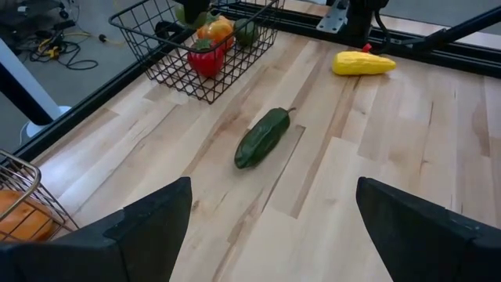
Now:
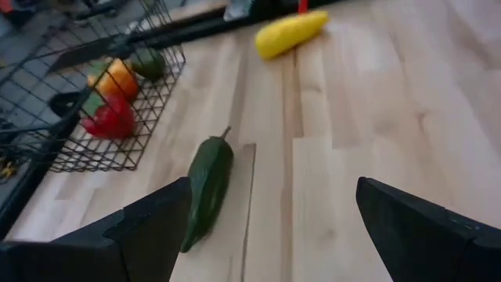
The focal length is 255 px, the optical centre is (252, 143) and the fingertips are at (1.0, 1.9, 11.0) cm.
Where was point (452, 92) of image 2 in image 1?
[451, 158]
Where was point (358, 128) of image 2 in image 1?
[379, 150]
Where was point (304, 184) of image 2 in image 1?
[328, 166]
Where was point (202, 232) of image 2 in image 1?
[252, 162]
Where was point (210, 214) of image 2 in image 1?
[261, 155]
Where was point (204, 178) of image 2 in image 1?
[267, 131]
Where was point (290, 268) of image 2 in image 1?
[299, 209]
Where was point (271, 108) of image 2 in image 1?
[325, 109]
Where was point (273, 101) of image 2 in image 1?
[328, 105]
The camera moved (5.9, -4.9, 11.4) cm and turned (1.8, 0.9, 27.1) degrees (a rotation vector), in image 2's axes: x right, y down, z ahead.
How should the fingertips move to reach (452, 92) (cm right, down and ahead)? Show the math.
Same point in image 1: (451, 158)
Lens distortion: small
Without the rotation = (451, 158) rotated by (-1.8, -0.9, -27.1) degrees = (431, 75)
Disparity in x = 431 - 452 = -21 px
Pixels from centre = 431 - 252 = 179 px
Depth = (focal length · move right - pixels from centre · move ahead) / disparity = (255 · 5.9 - 179 · 11.4) / (-21) = (1504.5 - 2040.6) / (-21) = -536.1 / (-21) = 25.5 cm
Right of the camera ≈ 20.3 cm
Down from the camera ≈ -5.2 cm
From the fingertips = (right, down, depth) - fingertips = (20.3, -5.2, 25.5) - (1.0, 1.9, 11.0) = (19.3, -7.1, 14.5) cm
Between the fingers? no
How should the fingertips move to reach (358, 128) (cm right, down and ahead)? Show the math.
Same point in image 1: (379, 150)
Lens distortion: small
Without the rotation = (379, 150) rotated by (-1.8, -0.9, -27.1) degrees = (365, 100)
Disparity in y = 100 - 128 = -28 px
Pixels from centre = 100 - 143 = -43 px
Depth = (focal length · move down - pixels from centre · move ahead) / disparity = (255 · (-4.9) - (-43) · 11.4) / (-28) = (-1249.5 - (-490.2)) / (-28) = -759.3 / (-28) = 27.1 cm
Right of the camera = (x - centre x) · depth / focal length = (358 - 252) · 27.1 / 255 = 11.3 cm
Down from the camera = (y - centre y) · depth / focal length = (128 - 143) · 27.1 / 255 = -1.6 cm
From the fingertips = (right, down, depth) - fingertips = (11.3, -1.6, 27.1) - (1.0, 1.9, 11.0) = (10.3, -3.5, 16.1) cm
Between the fingers? no
